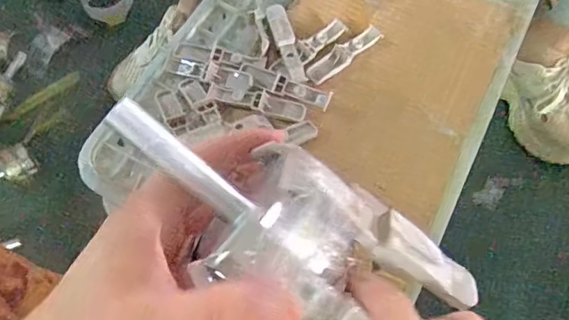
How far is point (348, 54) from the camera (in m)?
0.54
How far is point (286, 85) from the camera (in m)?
0.50
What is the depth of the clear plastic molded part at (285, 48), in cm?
53.0
